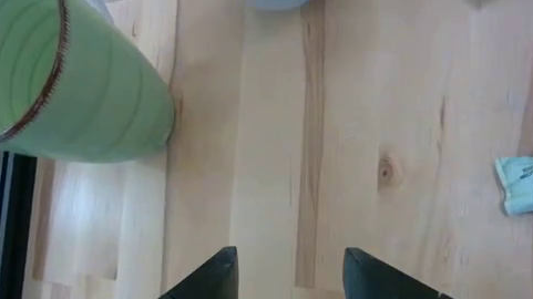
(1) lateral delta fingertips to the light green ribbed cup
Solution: 98 millimetres left.
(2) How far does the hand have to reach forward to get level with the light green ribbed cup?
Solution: 62 millimetres.
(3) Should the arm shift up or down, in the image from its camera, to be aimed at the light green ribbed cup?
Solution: Up.
